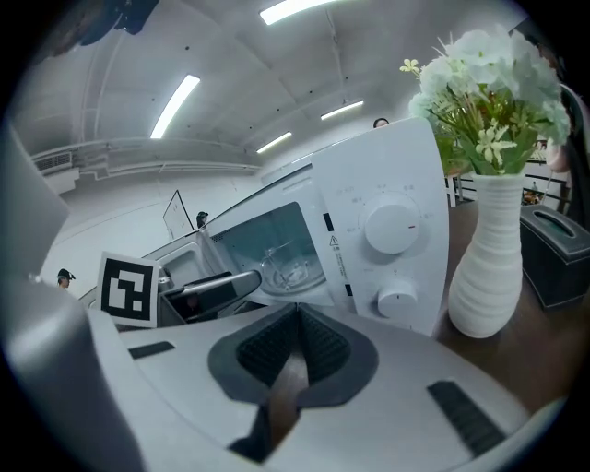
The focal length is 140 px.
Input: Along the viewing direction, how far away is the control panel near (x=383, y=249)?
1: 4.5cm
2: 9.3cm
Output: 2: 9.3cm
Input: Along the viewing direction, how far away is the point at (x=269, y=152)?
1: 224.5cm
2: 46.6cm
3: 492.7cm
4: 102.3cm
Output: 3: 492.7cm
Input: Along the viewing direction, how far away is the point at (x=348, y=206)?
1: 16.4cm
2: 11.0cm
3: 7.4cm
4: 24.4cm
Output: 2: 11.0cm
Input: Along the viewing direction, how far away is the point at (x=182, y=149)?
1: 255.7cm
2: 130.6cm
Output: 1: 255.7cm
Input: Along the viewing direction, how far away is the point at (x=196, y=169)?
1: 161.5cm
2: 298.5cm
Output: 2: 298.5cm
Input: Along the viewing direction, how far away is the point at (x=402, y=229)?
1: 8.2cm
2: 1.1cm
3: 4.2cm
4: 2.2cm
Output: 1: 8.2cm
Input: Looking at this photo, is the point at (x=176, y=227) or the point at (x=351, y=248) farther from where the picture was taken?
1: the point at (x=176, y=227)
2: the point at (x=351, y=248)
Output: 1: the point at (x=176, y=227)
